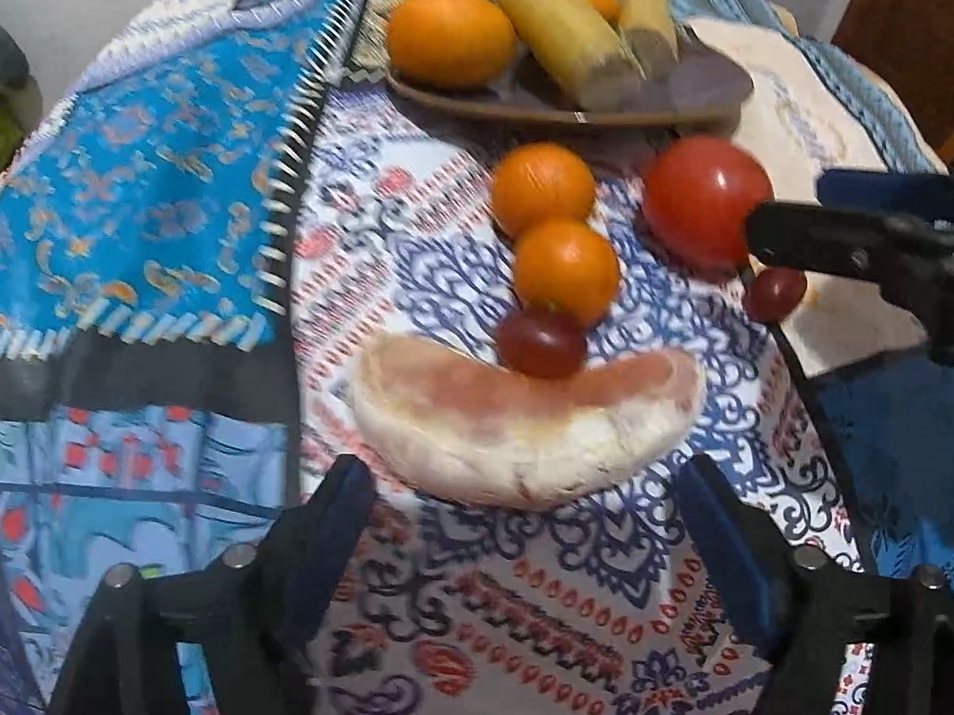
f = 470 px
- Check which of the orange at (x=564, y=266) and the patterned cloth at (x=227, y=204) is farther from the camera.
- The patterned cloth is the farther one.
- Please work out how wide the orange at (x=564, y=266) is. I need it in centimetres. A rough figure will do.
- About 3 cm.
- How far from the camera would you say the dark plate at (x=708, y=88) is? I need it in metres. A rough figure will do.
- Around 0.20 m.
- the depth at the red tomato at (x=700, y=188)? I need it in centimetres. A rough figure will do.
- 14 cm from the camera.
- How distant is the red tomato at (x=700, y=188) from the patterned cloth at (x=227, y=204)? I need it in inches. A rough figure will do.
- Best guess: 7 in.
